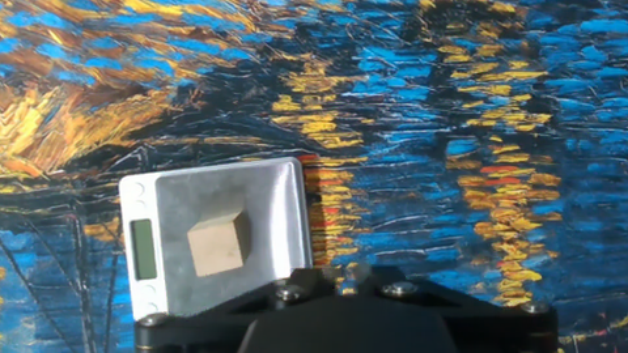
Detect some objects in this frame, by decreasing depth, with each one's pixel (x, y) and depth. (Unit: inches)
- silver digital scale: [198, 239]; 14.9 in
- wooden cube: [215, 246]; 14.9 in

